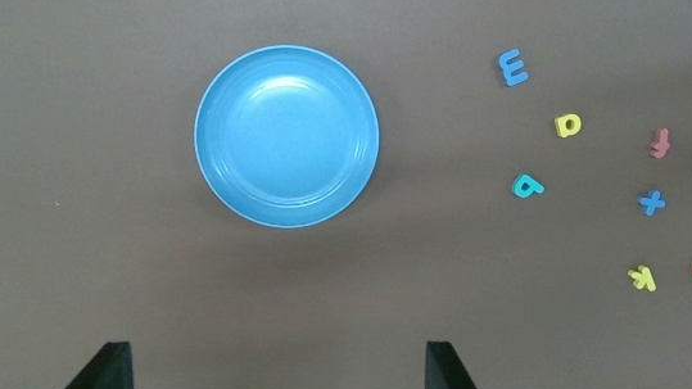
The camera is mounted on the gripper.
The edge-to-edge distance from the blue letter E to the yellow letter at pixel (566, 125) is 2.3 in.
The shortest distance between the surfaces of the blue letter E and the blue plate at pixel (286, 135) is 5.8 in.
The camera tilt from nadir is 15 degrees.
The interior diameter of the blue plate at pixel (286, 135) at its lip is 7.3 in.
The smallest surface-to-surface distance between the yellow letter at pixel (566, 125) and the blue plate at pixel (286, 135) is 8.0 in.
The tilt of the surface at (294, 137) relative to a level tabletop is 0 degrees.
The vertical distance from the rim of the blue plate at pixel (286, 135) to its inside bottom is 0.7 in.
